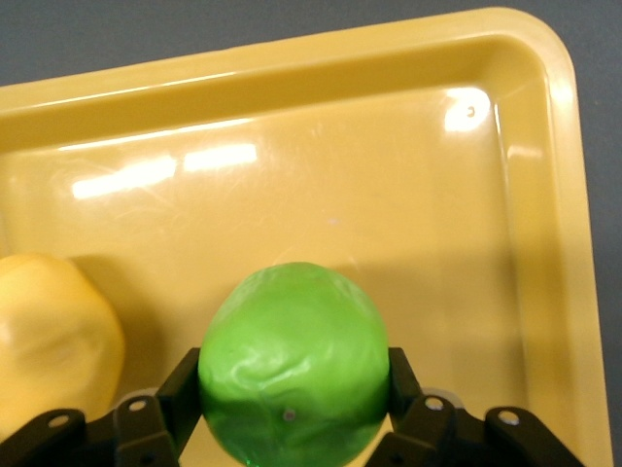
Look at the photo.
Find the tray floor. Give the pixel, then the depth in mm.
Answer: [389, 146], 198 mm
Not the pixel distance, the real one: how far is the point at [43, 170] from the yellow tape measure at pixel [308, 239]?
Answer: I don't see the yellow tape measure anywhere in the frame.
